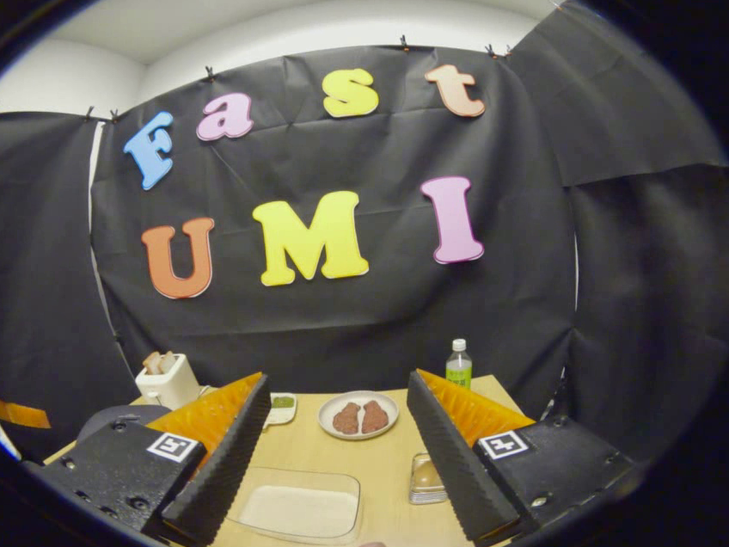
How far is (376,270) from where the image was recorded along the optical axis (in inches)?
33.77

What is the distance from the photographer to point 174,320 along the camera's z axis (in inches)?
32.22

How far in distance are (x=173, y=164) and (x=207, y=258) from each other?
454 millimetres

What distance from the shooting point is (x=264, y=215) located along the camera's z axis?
849 millimetres

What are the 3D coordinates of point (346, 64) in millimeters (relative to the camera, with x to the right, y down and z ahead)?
(-41, -954, 802)

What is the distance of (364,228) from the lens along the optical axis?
0.86 m

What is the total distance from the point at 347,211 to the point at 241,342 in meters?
0.62

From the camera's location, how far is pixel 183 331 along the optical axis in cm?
82.5

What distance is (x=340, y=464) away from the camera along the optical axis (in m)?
0.44

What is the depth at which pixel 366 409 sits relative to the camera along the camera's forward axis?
63.2 centimetres

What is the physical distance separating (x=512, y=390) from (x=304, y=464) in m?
0.80

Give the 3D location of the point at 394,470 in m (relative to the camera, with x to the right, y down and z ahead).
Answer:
(0.073, 0.441, 0.411)

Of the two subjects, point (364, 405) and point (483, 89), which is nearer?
point (364, 405)

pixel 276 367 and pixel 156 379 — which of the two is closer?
pixel 156 379

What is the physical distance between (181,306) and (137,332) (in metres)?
0.30

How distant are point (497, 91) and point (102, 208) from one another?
5.637ft

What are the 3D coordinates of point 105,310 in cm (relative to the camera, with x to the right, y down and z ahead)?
(-98.0, 16.8, 69.4)

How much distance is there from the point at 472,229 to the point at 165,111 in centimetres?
134.5

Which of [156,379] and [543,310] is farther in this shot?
[543,310]

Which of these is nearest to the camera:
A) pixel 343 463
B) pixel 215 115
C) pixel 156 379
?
pixel 343 463

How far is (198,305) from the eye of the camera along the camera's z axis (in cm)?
83.0

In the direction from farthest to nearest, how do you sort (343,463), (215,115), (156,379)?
(215,115) → (156,379) → (343,463)

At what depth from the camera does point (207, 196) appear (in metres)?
0.81
